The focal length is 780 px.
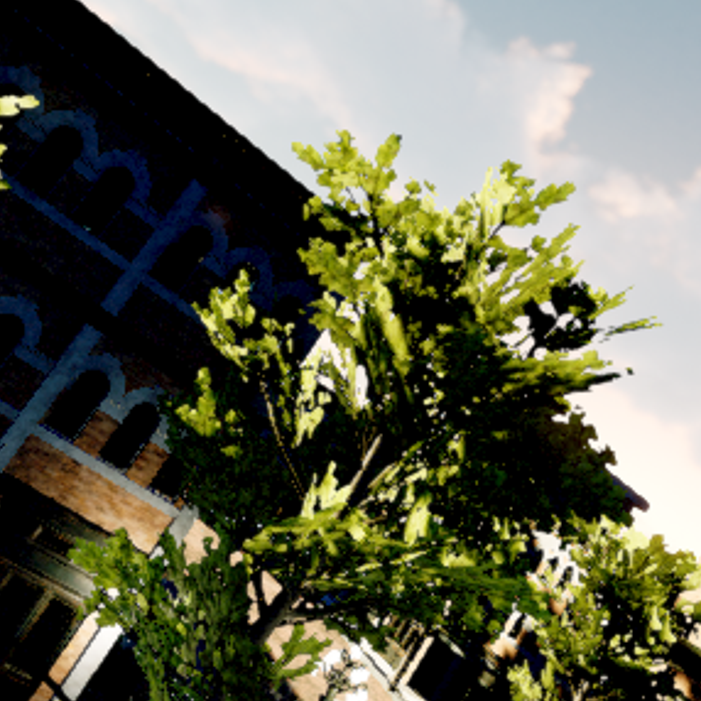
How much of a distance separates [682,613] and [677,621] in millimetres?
291

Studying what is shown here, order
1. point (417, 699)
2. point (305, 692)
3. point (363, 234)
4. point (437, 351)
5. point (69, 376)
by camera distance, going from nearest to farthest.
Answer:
point (363, 234)
point (437, 351)
point (69, 376)
point (305, 692)
point (417, 699)

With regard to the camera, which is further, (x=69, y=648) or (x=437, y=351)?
(x=69, y=648)

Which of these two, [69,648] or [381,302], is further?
[69,648]

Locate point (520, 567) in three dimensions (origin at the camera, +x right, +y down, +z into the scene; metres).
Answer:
(2.01, 2.54, 9.79)

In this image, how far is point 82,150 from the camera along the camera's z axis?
11606 millimetres

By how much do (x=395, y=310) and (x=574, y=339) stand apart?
2.13m

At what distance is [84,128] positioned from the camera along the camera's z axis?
37.9ft

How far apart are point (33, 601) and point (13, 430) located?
2840mm

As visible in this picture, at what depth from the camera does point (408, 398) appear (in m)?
8.78

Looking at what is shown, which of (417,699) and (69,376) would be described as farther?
(417,699)

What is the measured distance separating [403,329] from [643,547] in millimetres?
23381

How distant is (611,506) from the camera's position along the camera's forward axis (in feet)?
29.0

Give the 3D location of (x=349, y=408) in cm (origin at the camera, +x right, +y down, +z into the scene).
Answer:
(-5, 69, 1013)

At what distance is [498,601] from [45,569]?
7097 mm

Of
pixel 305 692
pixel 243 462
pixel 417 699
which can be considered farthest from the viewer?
pixel 417 699

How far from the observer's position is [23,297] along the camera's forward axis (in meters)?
11.7

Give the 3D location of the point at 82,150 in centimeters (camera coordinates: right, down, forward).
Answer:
(-414, -309, 1161)

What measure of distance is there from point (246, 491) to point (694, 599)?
2465cm

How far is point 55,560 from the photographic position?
41.2 feet

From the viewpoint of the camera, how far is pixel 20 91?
37.1 ft

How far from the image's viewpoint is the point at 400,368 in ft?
29.0

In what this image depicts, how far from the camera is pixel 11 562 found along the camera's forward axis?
1222cm
